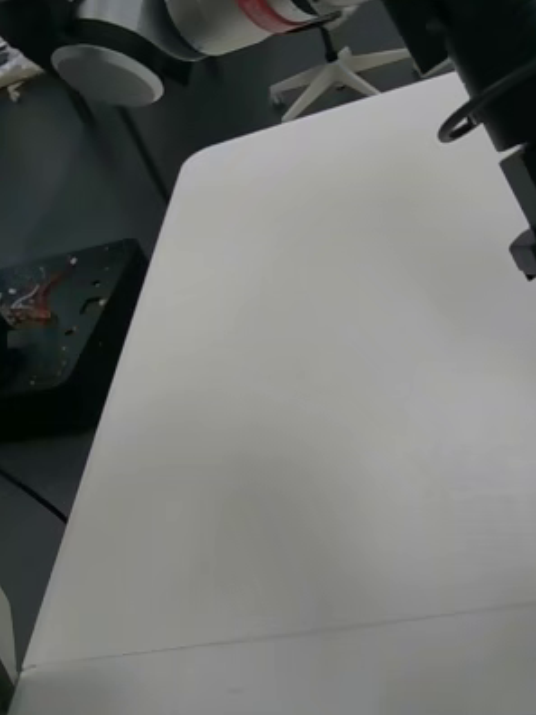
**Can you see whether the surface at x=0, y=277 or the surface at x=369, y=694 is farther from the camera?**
The surface at x=0, y=277 is the more distant one.

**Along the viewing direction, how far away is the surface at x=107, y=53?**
The depth is 17.1 inches.

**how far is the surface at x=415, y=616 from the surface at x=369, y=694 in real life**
About 2.4 inches.

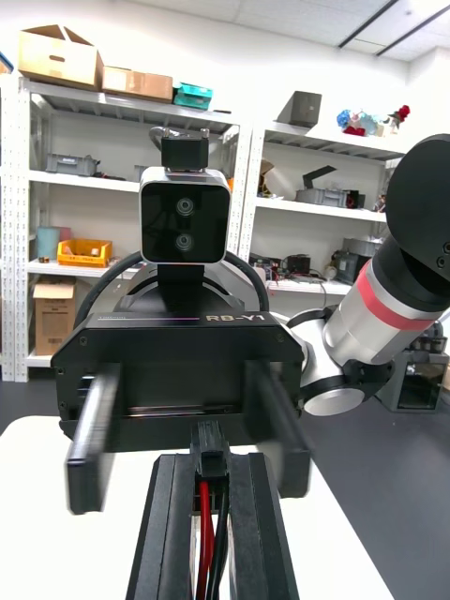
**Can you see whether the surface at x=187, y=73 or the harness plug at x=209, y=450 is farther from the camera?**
The surface at x=187, y=73 is the more distant one.

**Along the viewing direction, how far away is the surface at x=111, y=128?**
The depth is 107.5 inches.

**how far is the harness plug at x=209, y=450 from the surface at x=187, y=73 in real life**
About 129.2 inches.

